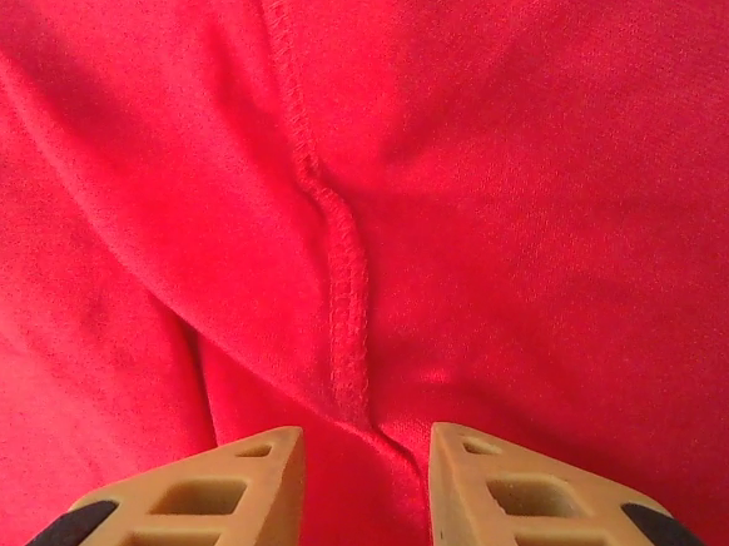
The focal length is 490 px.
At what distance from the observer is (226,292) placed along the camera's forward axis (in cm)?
11.5

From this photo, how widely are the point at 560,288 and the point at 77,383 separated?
0.379ft

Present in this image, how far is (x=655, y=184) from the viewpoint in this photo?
0.252ft

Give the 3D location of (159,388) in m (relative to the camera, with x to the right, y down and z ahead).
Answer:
(-0.051, 0.029, 0.123)

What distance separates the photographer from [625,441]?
0.292 feet

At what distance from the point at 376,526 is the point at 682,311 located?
3.32 inches

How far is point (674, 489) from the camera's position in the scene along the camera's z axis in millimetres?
87

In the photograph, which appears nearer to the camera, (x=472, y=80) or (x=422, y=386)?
(x=472, y=80)

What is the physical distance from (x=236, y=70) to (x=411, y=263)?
0.06 meters

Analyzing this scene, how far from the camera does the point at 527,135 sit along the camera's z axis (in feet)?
0.28

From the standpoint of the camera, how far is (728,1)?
67 millimetres

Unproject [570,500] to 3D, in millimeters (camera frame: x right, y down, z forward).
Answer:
(28, 31, 67)

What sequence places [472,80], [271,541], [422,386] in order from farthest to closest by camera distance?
[422,386], [472,80], [271,541]

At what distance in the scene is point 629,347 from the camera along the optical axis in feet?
0.28

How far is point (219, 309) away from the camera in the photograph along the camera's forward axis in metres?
0.11

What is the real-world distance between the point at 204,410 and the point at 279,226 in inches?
2.13

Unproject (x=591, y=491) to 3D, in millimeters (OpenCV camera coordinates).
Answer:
(31, 30, 67)

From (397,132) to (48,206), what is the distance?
95 millimetres

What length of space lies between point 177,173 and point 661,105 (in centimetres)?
10.2

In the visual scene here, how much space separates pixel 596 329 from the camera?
87 millimetres

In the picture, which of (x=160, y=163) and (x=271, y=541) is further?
(x=160, y=163)

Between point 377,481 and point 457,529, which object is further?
point 377,481

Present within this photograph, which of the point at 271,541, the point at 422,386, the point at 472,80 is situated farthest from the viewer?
the point at 422,386
